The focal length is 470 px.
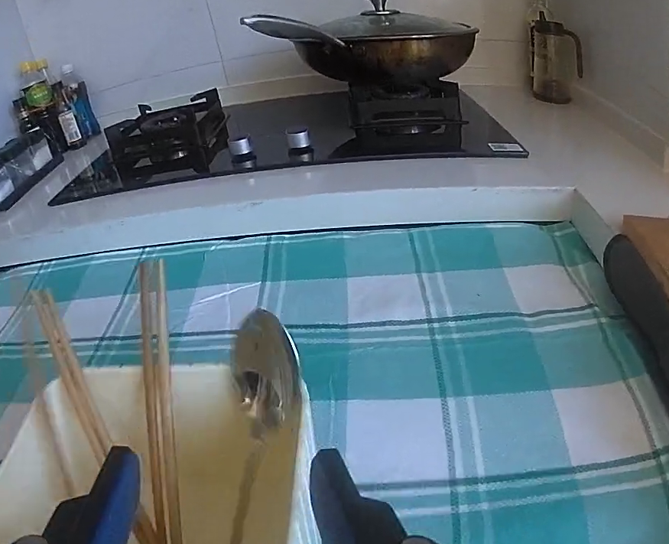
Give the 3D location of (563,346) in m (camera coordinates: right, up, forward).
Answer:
(0.217, -0.060, 0.400)

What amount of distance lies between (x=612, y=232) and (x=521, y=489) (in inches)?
11.89

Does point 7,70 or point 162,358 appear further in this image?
point 7,70

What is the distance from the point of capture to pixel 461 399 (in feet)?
1.193

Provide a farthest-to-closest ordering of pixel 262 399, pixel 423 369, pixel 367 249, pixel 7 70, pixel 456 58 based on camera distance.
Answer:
1. pixel 7 70
2. pixel 456 58
3. pixel 367 249
4. pixel 423 369
5. pixel 262 399

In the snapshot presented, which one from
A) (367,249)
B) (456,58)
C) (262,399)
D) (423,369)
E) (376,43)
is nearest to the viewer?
(262,399)

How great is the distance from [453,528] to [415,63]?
607 mm

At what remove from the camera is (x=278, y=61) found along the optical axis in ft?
3.291

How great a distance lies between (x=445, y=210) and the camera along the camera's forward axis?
0.567 metres

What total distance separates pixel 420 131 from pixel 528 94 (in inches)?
16.26

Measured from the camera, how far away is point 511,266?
502 mm

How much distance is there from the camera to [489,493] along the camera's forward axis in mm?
291

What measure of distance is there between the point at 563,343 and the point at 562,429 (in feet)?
0.321

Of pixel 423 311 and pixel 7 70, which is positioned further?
pixel 7 70

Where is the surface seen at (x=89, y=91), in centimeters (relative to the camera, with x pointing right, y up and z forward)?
(-58.1, 47.7, 100.7)

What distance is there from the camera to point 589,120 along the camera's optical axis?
2.554 feet

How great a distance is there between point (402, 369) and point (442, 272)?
14.8cm

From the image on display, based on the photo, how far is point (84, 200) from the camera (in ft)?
2.173

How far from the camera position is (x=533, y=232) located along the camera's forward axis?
0.549 m

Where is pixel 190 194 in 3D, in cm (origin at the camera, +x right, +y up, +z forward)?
(-19.0, 10.7, 61.1)

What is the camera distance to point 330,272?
51.9 centimetres

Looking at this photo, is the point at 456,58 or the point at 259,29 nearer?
the point at 259,29

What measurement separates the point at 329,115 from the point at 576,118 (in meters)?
0.473
